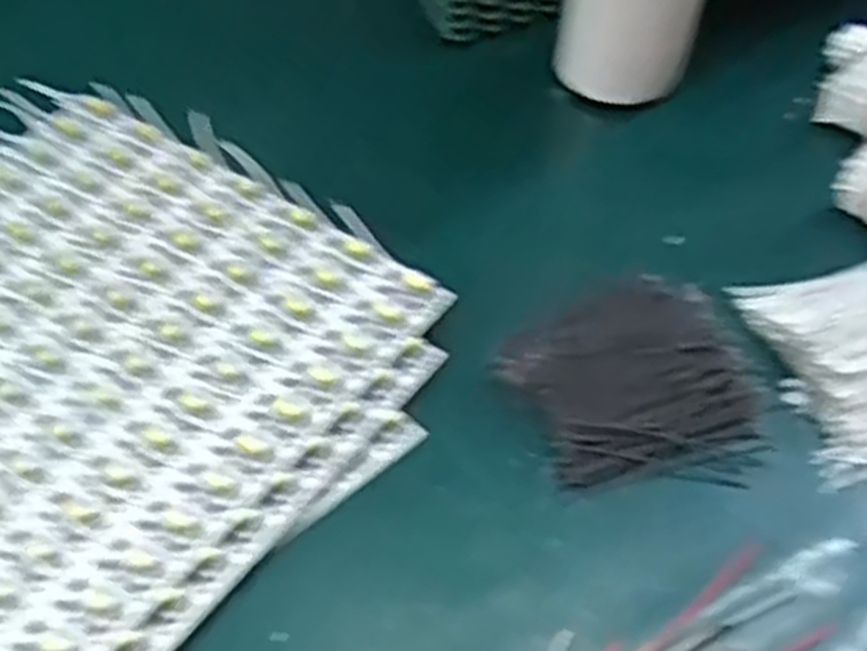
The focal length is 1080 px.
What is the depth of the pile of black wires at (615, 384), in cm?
46.4
